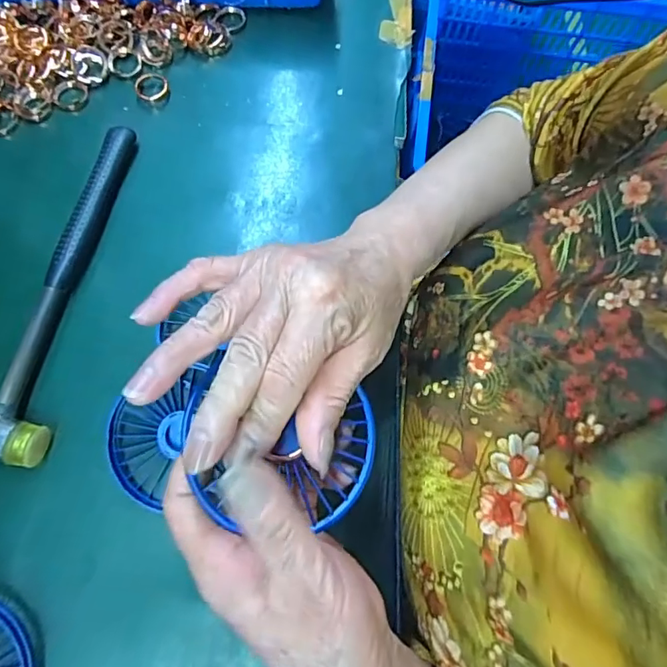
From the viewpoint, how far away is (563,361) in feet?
0.700

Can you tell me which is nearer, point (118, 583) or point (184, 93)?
point (118, 583)

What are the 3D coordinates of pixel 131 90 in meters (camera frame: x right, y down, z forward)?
(-0.169, -0.204, 0.379)

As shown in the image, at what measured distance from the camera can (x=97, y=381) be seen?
1.089 ft

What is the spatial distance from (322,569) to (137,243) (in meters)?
0.248

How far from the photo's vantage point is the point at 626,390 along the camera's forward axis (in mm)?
191

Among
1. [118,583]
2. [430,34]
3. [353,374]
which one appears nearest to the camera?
[353,374]

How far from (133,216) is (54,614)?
24.9 centimetres

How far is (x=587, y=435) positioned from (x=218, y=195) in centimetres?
28.9

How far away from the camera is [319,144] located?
38.2cm

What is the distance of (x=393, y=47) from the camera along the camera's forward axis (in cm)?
40.9

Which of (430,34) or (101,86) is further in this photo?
(430,34)

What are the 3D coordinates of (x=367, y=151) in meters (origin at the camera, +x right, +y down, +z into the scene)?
(0.027, -0.149, 0.382)

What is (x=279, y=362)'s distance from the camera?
21.0cm

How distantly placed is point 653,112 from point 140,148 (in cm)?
33.6

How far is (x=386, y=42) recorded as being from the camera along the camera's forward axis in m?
0.410

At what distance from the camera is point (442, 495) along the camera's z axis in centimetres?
26.1

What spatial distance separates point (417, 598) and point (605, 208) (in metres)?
0.206

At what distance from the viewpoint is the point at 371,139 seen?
38.4cm

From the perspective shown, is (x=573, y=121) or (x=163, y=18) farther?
(x=163, y=18)

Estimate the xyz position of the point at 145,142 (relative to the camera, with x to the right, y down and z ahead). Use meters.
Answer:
(-0.150, -0.152, 0.367)

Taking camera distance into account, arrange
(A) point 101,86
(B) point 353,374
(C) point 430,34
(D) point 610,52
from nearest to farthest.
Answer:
(B) point 353,374, (A) point 101,86, (C) point 430,34, (D) point 610,52

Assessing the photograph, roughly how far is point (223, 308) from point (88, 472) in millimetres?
174
